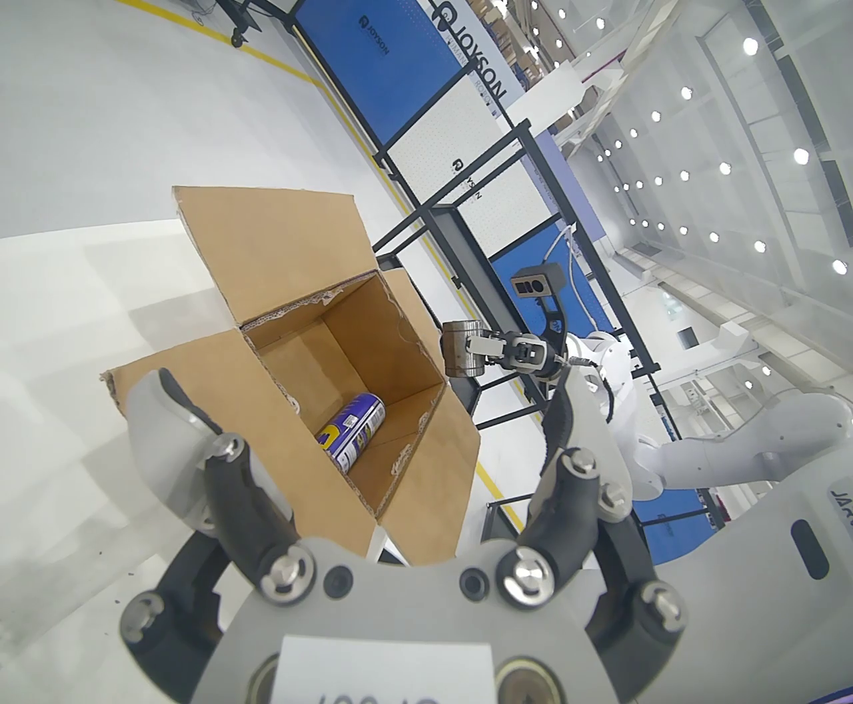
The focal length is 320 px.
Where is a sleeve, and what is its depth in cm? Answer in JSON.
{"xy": [461, 347], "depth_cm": 45.7}
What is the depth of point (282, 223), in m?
0.346
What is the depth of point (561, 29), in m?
3.755
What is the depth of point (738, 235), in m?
4.146
